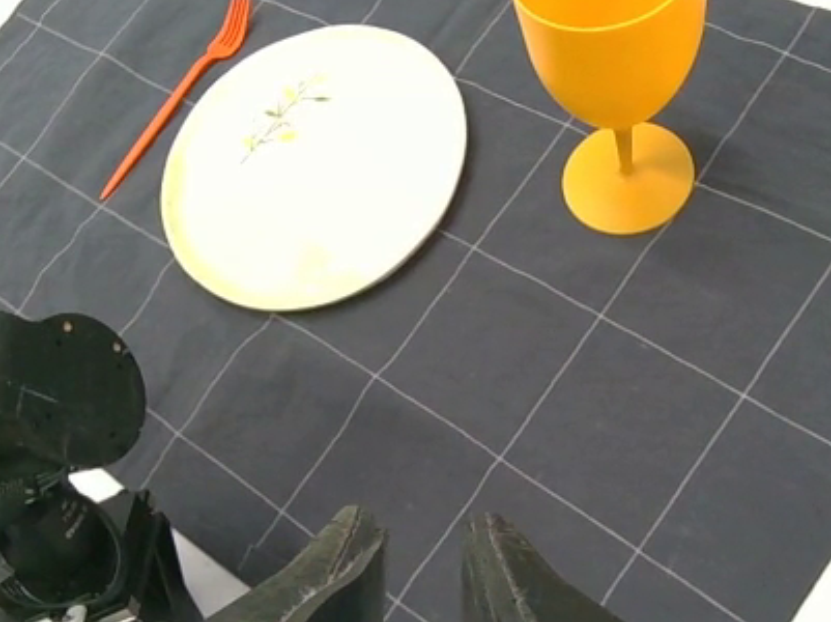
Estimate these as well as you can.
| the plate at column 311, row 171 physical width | 0.211m. |
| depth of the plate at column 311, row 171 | 0.526m. |
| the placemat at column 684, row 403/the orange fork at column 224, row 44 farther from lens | The orange fork. |
